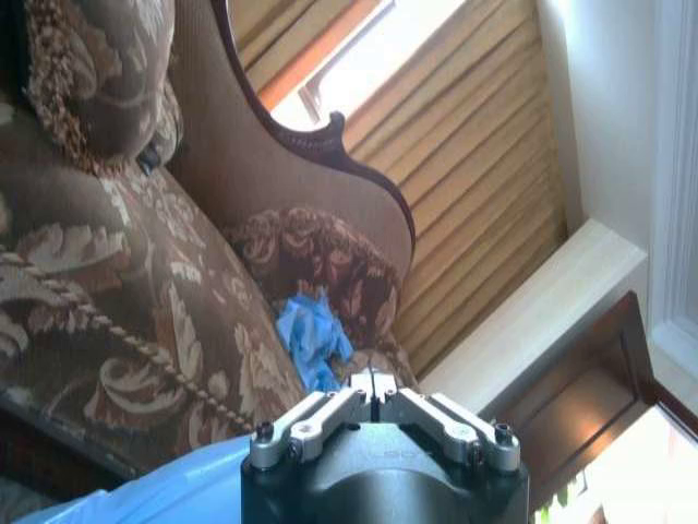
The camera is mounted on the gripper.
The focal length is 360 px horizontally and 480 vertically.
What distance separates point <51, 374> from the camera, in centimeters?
Around 52.1 centimeters.
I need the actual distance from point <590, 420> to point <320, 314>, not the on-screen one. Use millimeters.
About 2334 millimeters.
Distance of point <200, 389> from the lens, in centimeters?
I'd say 65.1 centimeters.
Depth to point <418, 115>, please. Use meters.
Around 2.369 meters.
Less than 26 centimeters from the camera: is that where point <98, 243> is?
No.
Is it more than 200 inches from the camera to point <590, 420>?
No.
